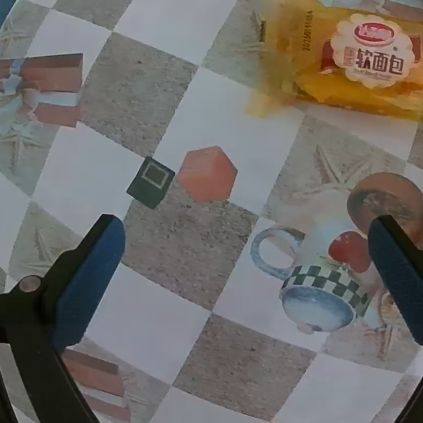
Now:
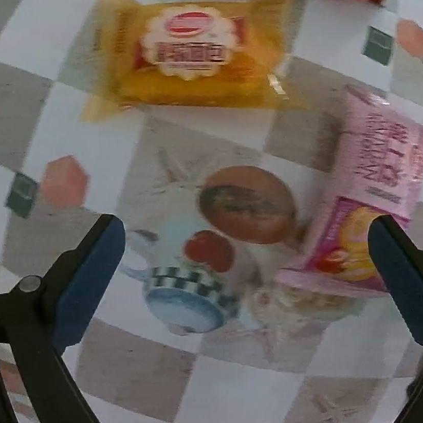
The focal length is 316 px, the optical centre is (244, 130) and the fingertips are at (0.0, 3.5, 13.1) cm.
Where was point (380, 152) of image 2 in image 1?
out of view
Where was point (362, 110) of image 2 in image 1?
out of view
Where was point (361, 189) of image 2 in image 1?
out of view
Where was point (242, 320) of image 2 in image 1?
[367, 320]
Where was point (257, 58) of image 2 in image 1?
out of view
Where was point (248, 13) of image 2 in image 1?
[420, 33]
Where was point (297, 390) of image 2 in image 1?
[394, 389]
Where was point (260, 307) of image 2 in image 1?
[386, 307]
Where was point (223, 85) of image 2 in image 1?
[394, 96]
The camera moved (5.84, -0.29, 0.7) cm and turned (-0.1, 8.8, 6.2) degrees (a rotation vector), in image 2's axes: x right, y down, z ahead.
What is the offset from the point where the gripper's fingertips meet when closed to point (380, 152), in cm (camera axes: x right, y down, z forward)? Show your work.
Match in image 1: out of view, so can't triangulate
Estimated depth ≈ 13.9 cm
Right of the camera ≈ 6.4 cm
Down from the camera ≈ 1.0 cm
From the fingertips = (right, down, depth) − fingertips = (6.4, 1.0, 13.9) − (0.0, 3.5, 13.1) = (6.4, -2.5, 0.8) cm
Would closing now pinch that exact spot? no
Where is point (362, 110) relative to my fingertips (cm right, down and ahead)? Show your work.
Match in image 1: out of view, so can't triangulate
Estimated depth ≈ 14.9 cm
Right of the camera ≈ 5.9 cm
Down from the camera ≈ -1.0 cm
From the fingertips = (right, down, depth) − fingertips = (5.9, -1.0, 14.9) − (0.0, 3.5, 13.1) = (5.9, -4.5, 1.8) cm
Would closing now pinch that exact spot? no
